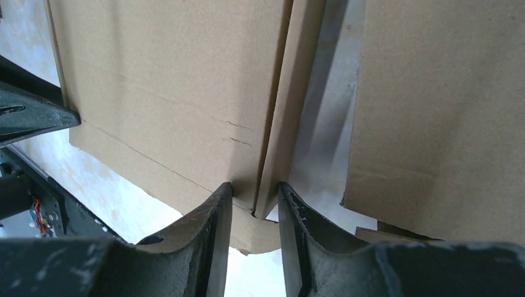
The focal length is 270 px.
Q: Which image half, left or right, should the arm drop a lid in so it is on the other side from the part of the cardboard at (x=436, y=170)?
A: left
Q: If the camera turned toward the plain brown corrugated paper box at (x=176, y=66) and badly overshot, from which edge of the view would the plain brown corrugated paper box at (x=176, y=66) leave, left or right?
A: right
